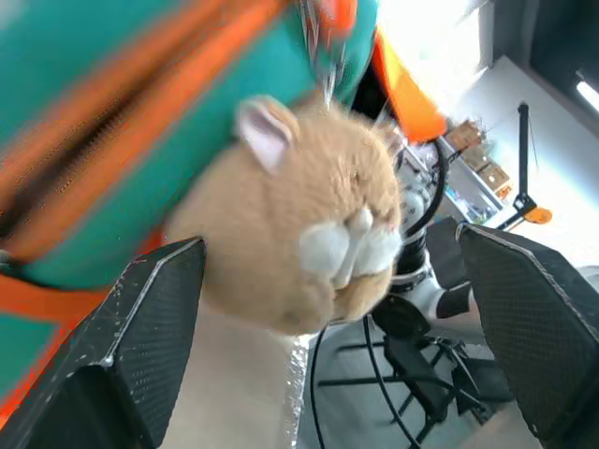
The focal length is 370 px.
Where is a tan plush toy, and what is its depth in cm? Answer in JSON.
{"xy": [294, 210], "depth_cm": 9.8}
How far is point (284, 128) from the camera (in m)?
0.100
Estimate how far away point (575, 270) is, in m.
0.069
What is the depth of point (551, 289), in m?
0.066
